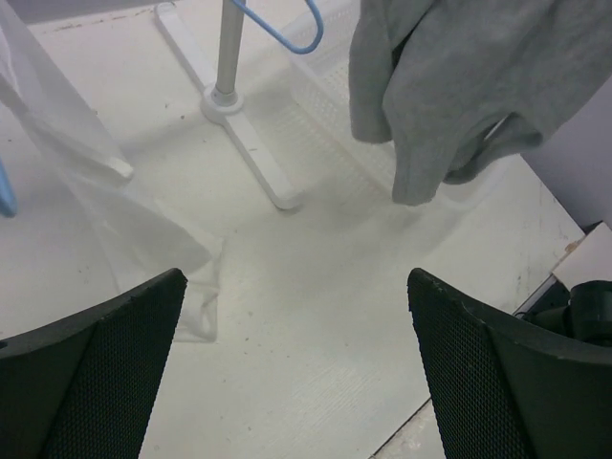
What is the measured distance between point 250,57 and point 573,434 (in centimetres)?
63.4

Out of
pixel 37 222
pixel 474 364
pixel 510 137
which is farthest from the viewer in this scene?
pixel 37 222

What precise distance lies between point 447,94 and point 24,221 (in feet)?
1.472

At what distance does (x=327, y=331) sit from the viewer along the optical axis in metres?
0.463

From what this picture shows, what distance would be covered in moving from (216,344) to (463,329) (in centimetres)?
36.6

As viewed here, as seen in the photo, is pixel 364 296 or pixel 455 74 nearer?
pixel 455 74

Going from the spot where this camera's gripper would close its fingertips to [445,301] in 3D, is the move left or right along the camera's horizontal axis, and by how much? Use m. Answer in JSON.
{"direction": "right", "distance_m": 0.048}

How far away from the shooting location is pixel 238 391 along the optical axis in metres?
0.407

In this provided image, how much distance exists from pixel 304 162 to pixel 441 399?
18.24 inches

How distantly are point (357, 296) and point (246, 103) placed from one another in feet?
1.071

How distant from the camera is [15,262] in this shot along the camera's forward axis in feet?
1.275

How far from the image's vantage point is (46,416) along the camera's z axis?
7.3cm

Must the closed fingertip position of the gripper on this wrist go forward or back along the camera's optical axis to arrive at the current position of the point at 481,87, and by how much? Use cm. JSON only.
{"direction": "forward", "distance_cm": 13.1}

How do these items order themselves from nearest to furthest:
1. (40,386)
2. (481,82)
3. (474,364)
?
1. (40,386)
2. (474,364)
3. (481,82)

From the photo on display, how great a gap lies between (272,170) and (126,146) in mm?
187

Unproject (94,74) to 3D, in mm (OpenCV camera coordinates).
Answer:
(-296, -215, 500)

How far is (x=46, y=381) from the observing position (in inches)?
2.87

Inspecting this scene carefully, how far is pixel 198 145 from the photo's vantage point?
0.505 metres

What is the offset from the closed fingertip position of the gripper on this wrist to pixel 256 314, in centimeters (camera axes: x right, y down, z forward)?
(-5.8, 7.3, 29.6)

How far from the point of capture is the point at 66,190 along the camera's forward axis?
430 mm

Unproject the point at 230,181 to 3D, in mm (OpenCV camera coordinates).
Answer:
(-109, -69, 500)

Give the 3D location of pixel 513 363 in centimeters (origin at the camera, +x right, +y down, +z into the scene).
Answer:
(4.1, 2.7, 7.5)

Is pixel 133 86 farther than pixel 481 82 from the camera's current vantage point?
Yes

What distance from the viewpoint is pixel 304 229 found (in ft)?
1.663

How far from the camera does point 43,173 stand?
16.93 inches

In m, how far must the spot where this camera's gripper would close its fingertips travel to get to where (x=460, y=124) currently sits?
0.233

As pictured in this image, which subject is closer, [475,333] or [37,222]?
[475,333]
